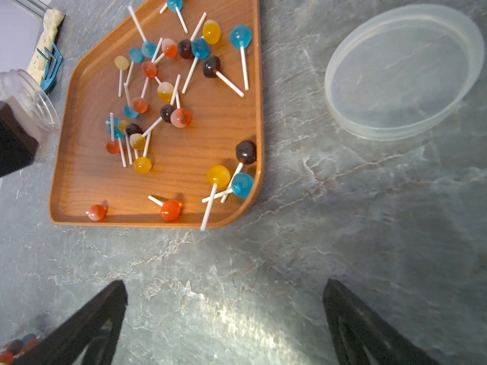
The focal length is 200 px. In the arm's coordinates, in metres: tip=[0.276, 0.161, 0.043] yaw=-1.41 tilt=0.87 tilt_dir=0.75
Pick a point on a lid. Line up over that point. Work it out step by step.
Lid: pixel (404, 72)
Going straight down, the gripper lands at: (253, 281)
Gap right in the image ~ 0.082 m
Gap up in the image ~ 0.096 m
Image right, in the arm's axes = (cos(yaw), sin(yaw)) = (cos(-1.41), sin(-1.41)) = (0.160, -0.987)
Image up, in the arm's axes = (-sin(yaw), cos(yaw)) = (0.987, 0.160)
Move = gap right * image right + gap up * image up = 0.082 * (0.160, -0.987) + 0.096 * (0.987, 0.160) = (0.108, -0.066) m
New position = tip + move = (0.276, 0.161) + (0.108, -0.066) = (0.384, 0.095) m
Distance to move = sqrt(0.108**2 + (-0.066)**2) = 0.127 m
Lined up before the move (within 0.02 m)? 0.127 >= 0.02, so no
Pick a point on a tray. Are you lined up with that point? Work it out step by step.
Tray: pixel (87, 182)
Going straight down, the gripper lands at: (253, 281)
Gap right in the image ~ -0.218 m
Gap up in the image ~ 0.077 m
Image right, in the arm's axes = (cos(yaw), sin(yaw)) = (cos(-1.41), sin(-1.41)) = (0.160, -0.987)
Image up, in the arm's axes = (-sin(yaw), cos(yaw)) = (0.987, 0.160)
Move = gap right * image right + gap up * image up = -0.218 * (0.160, -0.987) + 0.077 * (0.987, 0.160) = (0.041, 0.227) m
New position = tip + move = (0.276, 0.161) + (0.041, 0.227) = (0.317, 0.388) m
Distance to move = sqrt(0.041**2 + 0.227**2) = 0.231 m
Lined up (within 0.02 m)? 0.231 >= 0.02, so no
